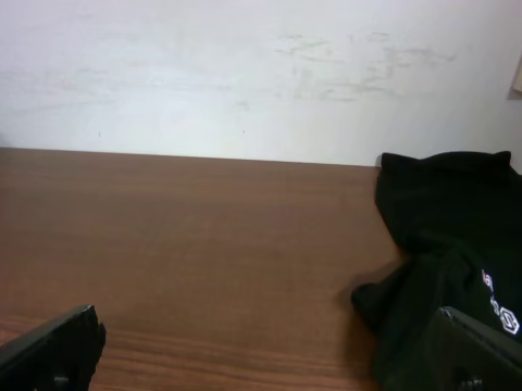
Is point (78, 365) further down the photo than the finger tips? Yes.
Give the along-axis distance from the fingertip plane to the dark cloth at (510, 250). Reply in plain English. Measured along the approach axis, the fingertips are short of the dark cloth at (510, 250) by 0.266 meters.
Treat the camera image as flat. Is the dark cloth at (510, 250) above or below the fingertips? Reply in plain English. The dark cloth at (510, 250) appears above the fingertips in the camera image.
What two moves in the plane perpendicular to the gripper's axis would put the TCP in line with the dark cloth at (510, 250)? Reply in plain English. To center the dark cloth at (510, 250) on the tool axis, the gripper moves 0.278 meters to the right and 0.152 meters down.
